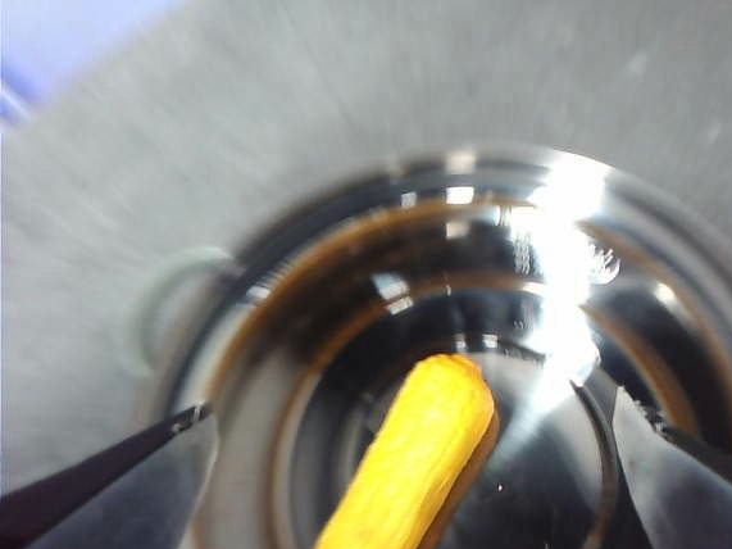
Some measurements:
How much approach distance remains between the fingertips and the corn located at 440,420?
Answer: The corn located at 440,420 is 3.9 in ahead.
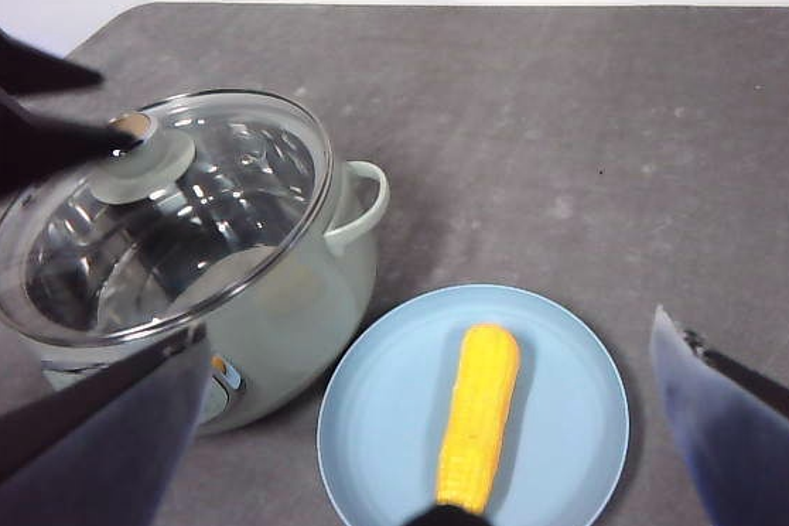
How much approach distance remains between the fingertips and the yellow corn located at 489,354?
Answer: The yellow corn located at 489,354 is 9.5 in ahead.
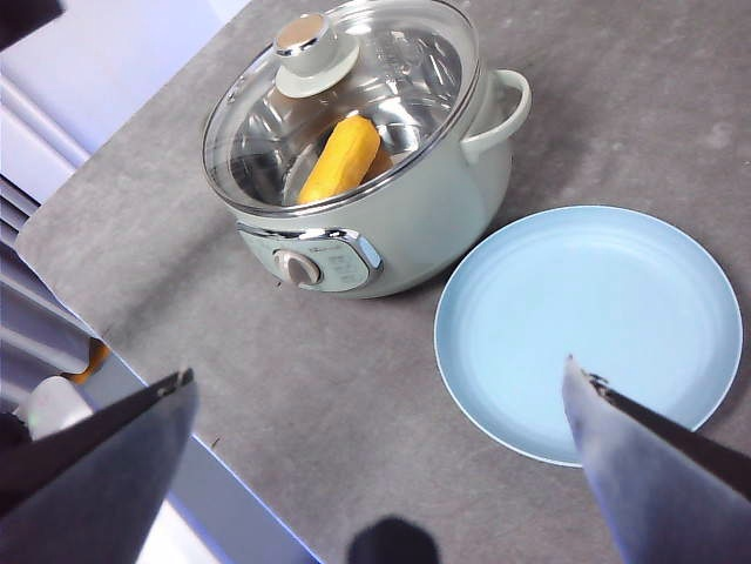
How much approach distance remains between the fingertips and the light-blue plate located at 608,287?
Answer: The light-blue plate located at 608,287 is 9.8 in ahead.
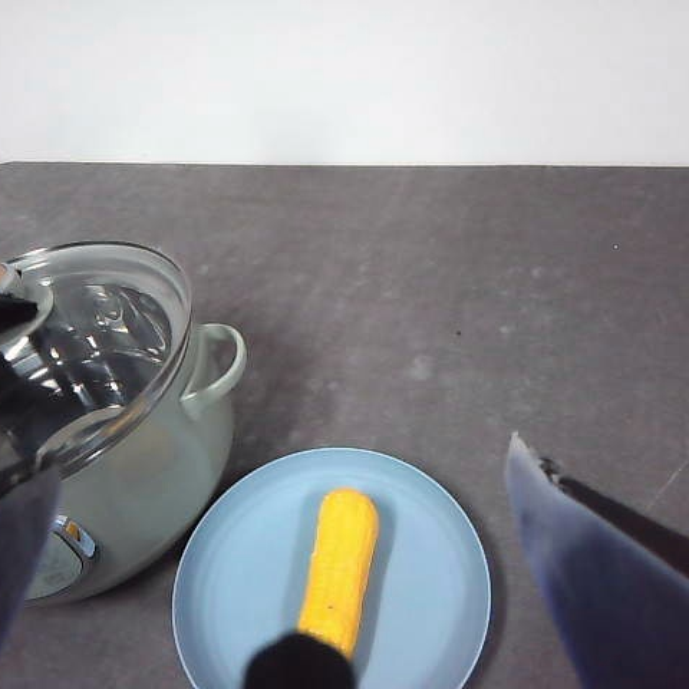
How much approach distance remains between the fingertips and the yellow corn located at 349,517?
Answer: The yellow corn located at 349,517 is 9.2 in ahead.
